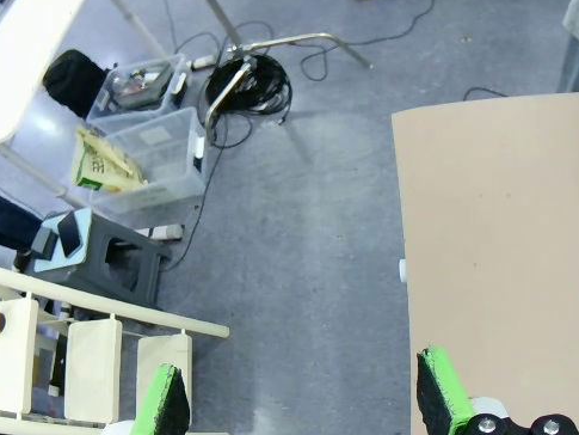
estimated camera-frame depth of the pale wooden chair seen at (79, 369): 112.3 centimeters
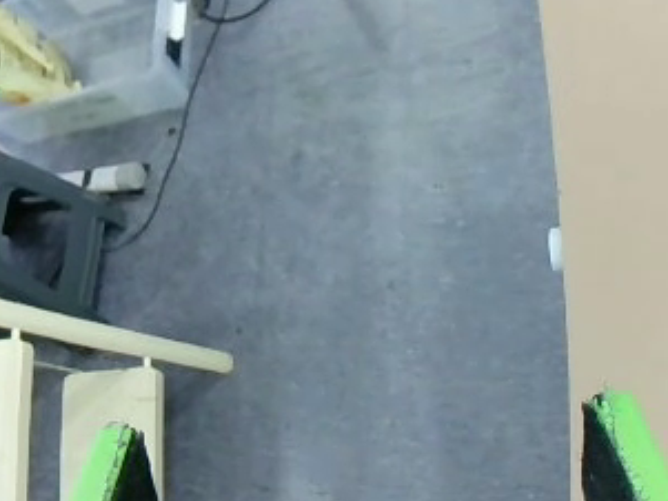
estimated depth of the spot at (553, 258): 136.9 centimeters
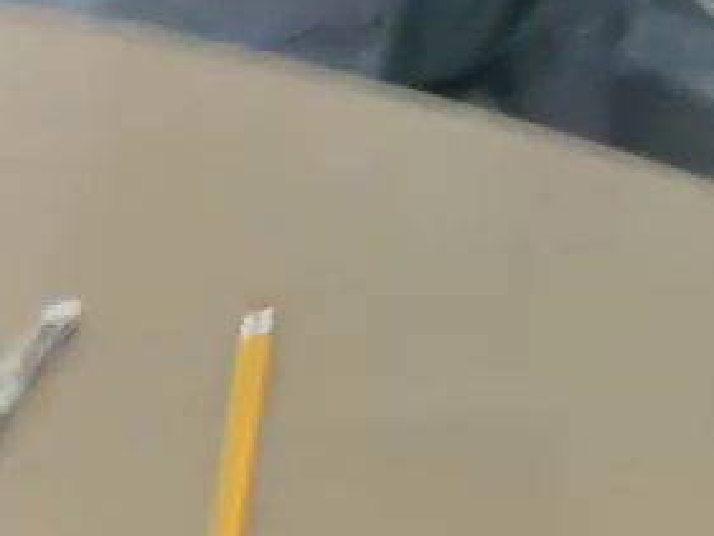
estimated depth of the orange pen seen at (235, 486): 41.4 centimeters
